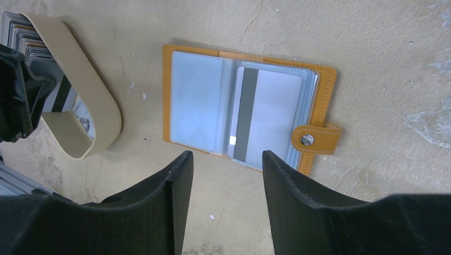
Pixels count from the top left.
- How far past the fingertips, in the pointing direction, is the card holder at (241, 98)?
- 6.5 centimeters
